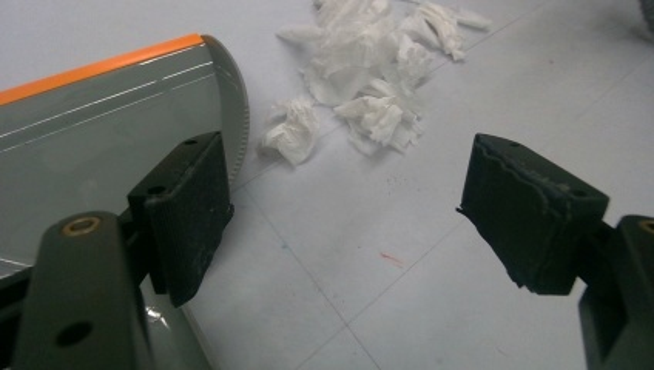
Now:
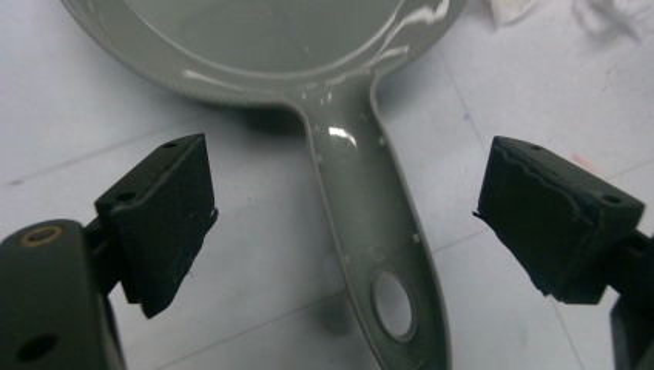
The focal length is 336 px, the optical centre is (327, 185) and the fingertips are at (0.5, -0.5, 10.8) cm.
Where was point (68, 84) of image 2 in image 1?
out of view
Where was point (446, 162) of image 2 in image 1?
[274, 292]
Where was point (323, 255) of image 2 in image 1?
out of view
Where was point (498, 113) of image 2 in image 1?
[311, 235]
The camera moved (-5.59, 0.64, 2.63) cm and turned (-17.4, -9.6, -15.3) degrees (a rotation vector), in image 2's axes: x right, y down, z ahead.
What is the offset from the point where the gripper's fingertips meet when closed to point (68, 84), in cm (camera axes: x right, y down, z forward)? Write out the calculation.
Same point in image 1: out of view, so can't triangulate
Estimated depth: about 14.5 cm
Right of the camera = (x - centre x) * depth / focal length = (68 - 327) * 14.5 / 336 = -11.2 cm
Down from the camera = (y - centre y) * depth / focal length = (84 - 185) * 14.5 / 336 = -4.4 cm
From the fingertips = (right, down, depth) - fingertips = (-11.2, -4.4, 14.5) - (0.5, -0.5, 10.8) = (-11.7, -3.9, 3.7) cm
If I closed now, would that point be between the fingertips? no
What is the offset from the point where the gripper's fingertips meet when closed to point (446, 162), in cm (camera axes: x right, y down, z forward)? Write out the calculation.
Same point in image 1: (274, 292)
Lens distortion: small
With the camera's turn undone = (274, 292) rotated by (17.4, 9.6, 15.3) degrees = (320, 177)
Disparity in x = 320 - 446 = -126 px
Pixels from centre = 320 - 327 = -7 px
Depth = (focal length * move right - pixels from centre * move ahead) / disparity = (336 * (-5.59) - (-7) * 2.63) / (-126) = (-1878.24 - (-18.41)) / (-126) = -1859.83 / (-126) = 14.8 cm
Right of the camera = (x - centre x) * depth / focal length = (446 - 327) * 14.8 / 336 = 5.2 cm
Down from the camera = (y - centre y) * depth / focal length = (162 - 185) * 14.8 / 336 = -1.0 cm
From the fingertips = (right, down, depth) - fingertips = (5.2, -1.0, 14.8) - (0.5, -0.5, 10.8) = (4.7, -0.5, 4.0) cm
If I closed now, would that point be between the fingertips? no
